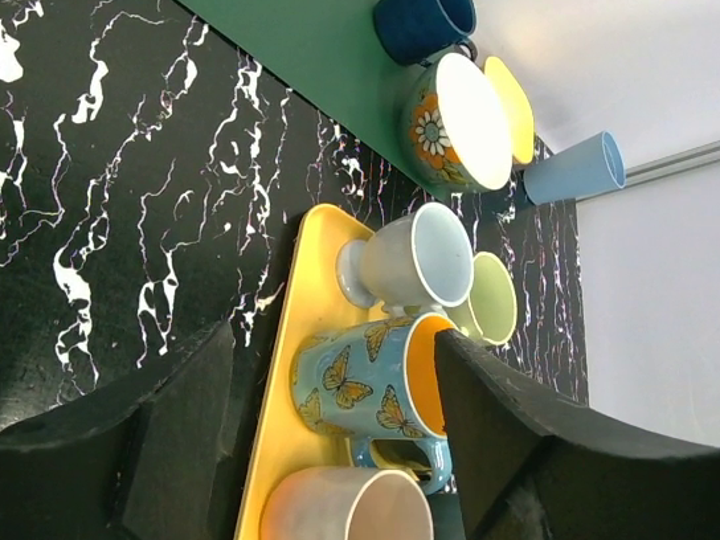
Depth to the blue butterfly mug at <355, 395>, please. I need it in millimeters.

346

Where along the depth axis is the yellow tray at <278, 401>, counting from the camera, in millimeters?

385

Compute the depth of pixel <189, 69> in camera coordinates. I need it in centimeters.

39.1

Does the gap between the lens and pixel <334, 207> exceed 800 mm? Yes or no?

No

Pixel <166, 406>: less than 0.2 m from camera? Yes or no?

Yes

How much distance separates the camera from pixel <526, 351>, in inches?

27.8

